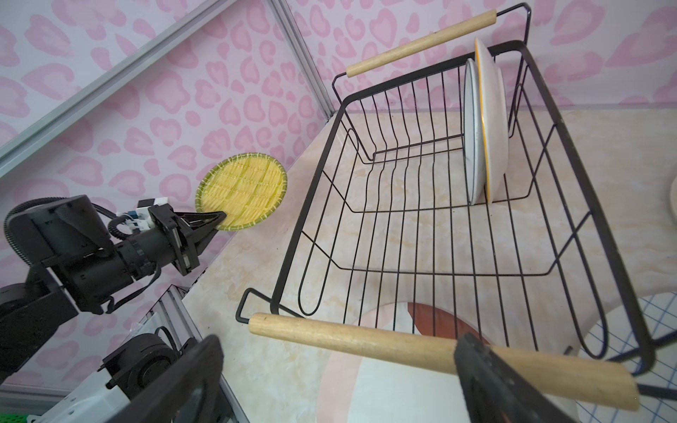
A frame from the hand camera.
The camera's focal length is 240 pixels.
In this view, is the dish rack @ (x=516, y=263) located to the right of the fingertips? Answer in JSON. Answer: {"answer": true}
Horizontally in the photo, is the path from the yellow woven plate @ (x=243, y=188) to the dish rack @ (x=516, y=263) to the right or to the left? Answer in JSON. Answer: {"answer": "right"}
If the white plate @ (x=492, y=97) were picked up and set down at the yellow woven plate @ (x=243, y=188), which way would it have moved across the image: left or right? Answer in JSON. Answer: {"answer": "left"}
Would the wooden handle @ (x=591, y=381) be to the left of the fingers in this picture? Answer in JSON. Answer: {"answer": false}
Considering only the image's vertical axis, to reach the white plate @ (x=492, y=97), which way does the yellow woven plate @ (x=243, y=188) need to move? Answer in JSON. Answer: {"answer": "up"}
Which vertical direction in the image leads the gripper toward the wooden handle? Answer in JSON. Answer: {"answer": "down"}
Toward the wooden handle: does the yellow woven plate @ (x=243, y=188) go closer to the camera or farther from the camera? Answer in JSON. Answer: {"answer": "closer"}
